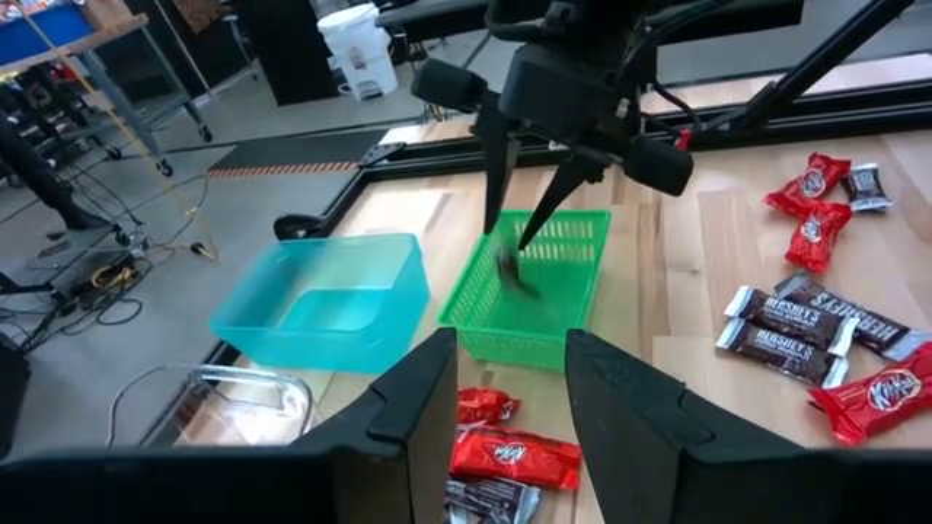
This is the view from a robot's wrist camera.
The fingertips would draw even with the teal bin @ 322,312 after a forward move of thirty-six centimetres.
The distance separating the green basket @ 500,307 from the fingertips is thirty-three centimetres.
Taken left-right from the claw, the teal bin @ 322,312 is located seventeen centimetres left.
